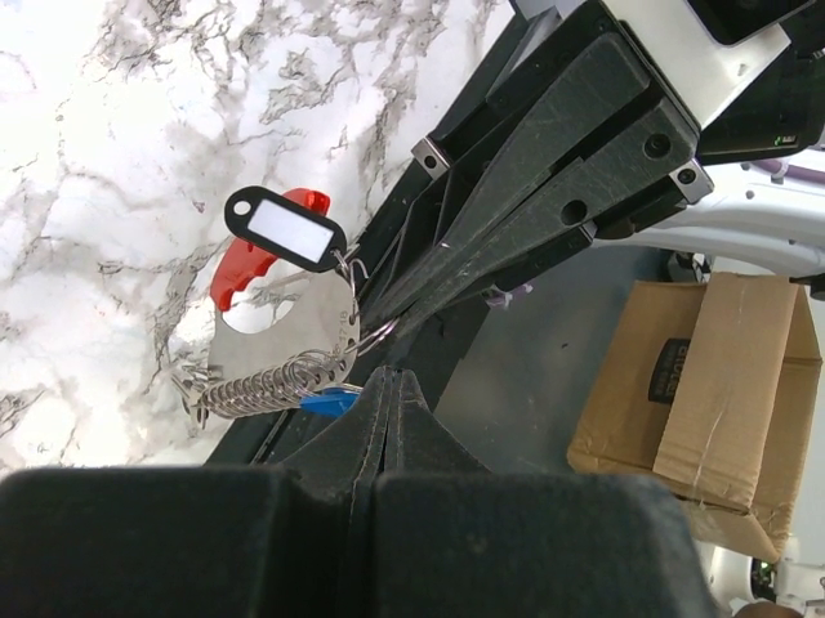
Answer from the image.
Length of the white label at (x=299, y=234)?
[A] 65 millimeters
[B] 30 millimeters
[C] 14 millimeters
B
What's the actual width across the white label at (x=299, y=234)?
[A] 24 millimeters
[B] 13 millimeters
B
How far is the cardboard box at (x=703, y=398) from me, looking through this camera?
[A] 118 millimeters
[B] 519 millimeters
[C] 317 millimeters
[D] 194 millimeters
B
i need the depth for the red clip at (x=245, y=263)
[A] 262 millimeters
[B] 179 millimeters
A
